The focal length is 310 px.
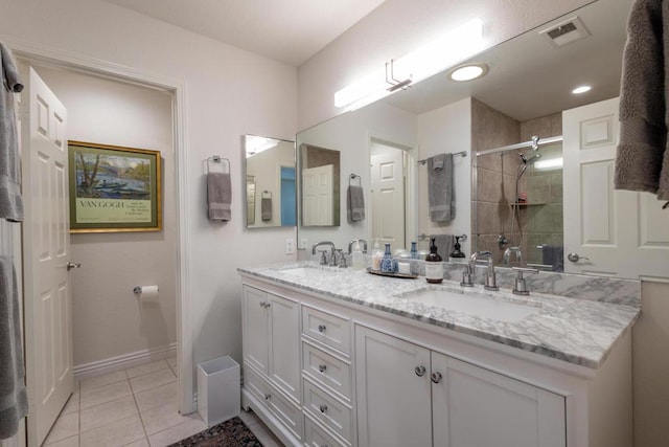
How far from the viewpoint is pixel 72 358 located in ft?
7.62

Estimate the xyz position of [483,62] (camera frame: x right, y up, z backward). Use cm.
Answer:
(67, 73, -140)

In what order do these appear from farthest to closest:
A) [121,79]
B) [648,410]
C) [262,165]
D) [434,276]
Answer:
[262,165], [121,79], [434,276], [648,410]

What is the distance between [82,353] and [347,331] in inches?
94.3

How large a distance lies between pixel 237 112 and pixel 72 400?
230 centimetres

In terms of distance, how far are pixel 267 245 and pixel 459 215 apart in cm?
145

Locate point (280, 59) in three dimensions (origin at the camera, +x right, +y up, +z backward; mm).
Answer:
(-423, 1289, -2436)

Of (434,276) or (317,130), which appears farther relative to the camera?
(317,130)

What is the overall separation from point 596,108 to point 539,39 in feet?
1.18

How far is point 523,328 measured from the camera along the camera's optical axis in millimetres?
833

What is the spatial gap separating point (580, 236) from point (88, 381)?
328 centimetres

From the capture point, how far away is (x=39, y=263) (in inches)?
66.1

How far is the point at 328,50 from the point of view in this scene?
2.26m

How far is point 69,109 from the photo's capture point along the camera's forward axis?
2.37 m

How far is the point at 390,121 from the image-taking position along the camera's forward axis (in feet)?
5.99

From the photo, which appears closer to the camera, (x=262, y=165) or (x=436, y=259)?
(x=436, y=259)

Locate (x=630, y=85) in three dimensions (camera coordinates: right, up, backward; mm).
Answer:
(642, 299, -671)

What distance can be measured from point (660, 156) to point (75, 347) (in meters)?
3.37

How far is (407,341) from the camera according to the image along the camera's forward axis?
40.4 inches

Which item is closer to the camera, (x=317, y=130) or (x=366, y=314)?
(x=366, y=314)

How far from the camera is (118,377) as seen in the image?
2.45 meters

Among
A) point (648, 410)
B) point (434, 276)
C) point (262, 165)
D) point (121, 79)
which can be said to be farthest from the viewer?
point (262, 165)

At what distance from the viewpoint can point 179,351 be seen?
79.4 inches
